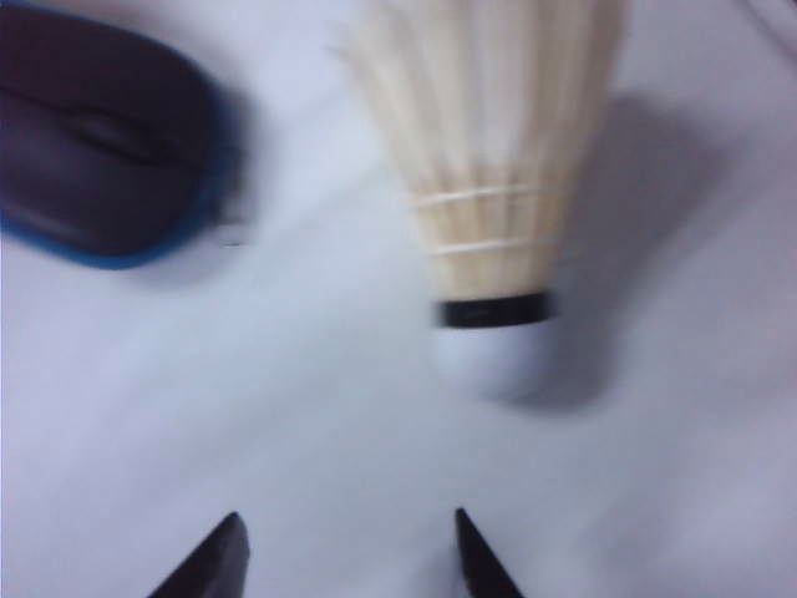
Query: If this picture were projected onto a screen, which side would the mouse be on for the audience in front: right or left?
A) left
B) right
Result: A
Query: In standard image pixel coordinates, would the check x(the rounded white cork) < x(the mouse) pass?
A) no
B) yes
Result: A
